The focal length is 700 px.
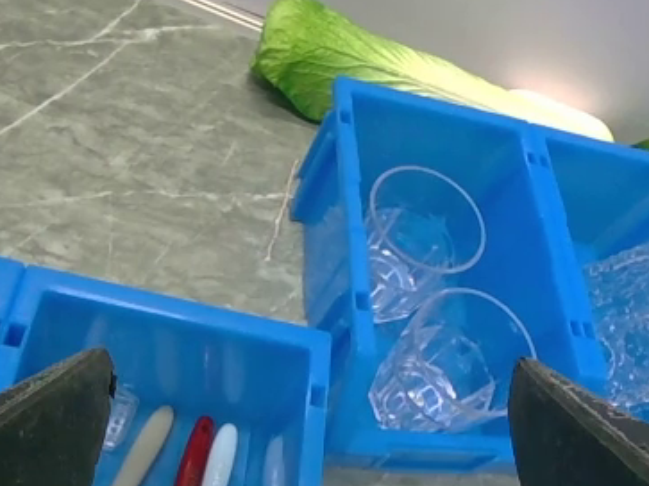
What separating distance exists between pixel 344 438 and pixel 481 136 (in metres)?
0.245

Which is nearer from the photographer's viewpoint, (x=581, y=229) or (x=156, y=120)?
(x=156, y=120)

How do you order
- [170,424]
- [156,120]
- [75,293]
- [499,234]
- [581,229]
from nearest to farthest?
[75,293]
[170,424]
[499,234]
[156,120]
[581,229]

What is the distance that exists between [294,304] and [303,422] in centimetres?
17.1

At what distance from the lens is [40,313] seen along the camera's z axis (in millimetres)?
324

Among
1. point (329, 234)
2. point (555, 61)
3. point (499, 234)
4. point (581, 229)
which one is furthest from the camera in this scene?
point (555, 61)

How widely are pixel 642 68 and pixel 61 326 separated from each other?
55.7 centimetres

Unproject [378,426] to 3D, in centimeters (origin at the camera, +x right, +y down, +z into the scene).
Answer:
(3.6, 12.3, 46.4)

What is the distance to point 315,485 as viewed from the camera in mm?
317

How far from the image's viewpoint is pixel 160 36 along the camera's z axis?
601mm

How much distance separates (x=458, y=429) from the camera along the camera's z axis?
46.8 cm

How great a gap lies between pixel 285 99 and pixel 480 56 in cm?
19.4

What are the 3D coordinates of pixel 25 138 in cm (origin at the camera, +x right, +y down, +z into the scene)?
(-21.0, -7.3, 49.9)

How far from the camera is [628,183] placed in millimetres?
566

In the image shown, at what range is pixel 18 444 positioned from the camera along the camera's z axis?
0.105m

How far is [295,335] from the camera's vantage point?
35.4 centimetres

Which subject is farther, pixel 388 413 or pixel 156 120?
pixel 156 120

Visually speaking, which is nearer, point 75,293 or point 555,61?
point 75,293

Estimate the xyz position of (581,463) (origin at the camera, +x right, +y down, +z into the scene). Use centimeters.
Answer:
(3.9, 3.3, 10.3)

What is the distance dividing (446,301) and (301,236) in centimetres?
12.3

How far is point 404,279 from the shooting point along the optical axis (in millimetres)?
537

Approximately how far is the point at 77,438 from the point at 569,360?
34.9cm

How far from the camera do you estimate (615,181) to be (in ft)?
1.857
